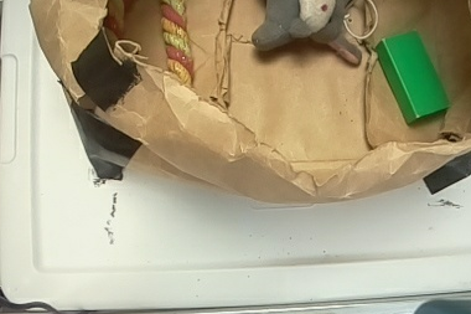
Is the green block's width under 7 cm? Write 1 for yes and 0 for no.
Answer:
1
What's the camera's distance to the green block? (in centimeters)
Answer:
27.7 cm.
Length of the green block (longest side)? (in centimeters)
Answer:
6.0 cm.
